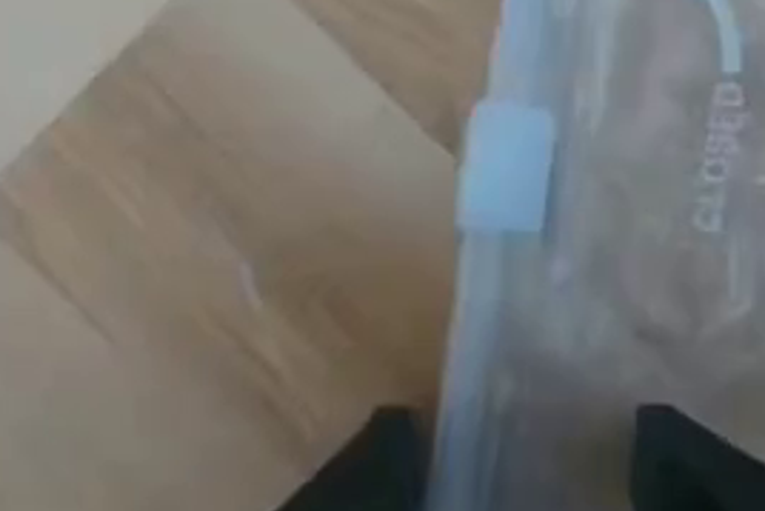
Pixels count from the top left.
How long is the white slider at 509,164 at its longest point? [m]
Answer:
Around 0.014 metres.
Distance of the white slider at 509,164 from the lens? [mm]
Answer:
Around 103 millimetres.
